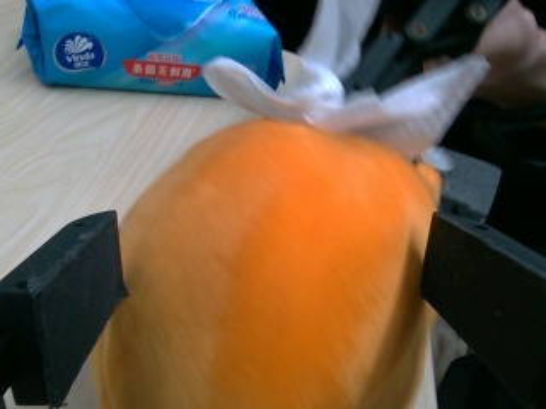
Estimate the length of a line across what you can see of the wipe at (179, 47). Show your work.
Actual size ≈ 19.7 cm
Endpoints: (26, 47), (280, 47)
Size in the image = 280 - 26 = 254 px
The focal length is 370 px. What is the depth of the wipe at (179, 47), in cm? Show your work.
Distance = focal length × actual size / size in the image = 370 × 19.7 / 254 = 28.7 cm
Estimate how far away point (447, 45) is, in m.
0.14
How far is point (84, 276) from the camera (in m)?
0.08
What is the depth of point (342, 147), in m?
0.12
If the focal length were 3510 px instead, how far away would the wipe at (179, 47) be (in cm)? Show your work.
Distance = focal length × actual size / size in the image = 3510 × 19.7 / 254 = 272.2 cm
